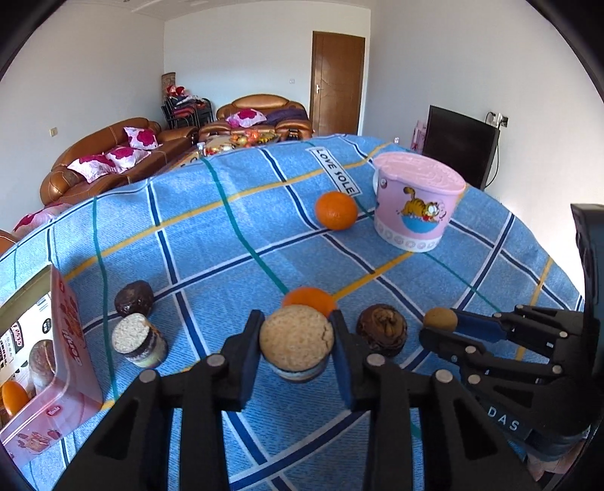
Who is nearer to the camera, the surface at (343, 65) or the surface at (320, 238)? That's the surface at (320, 238).
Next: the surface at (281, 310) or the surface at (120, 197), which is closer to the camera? The surface at (281, 310) is nearer.
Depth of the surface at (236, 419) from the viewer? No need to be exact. Its depth is about 0.11 meters.
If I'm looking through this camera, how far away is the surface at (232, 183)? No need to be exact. Its depth is about 0.25 meters.
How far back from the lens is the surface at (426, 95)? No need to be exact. Looks like 1.62 meters.
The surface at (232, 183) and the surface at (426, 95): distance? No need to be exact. 2.50 meters
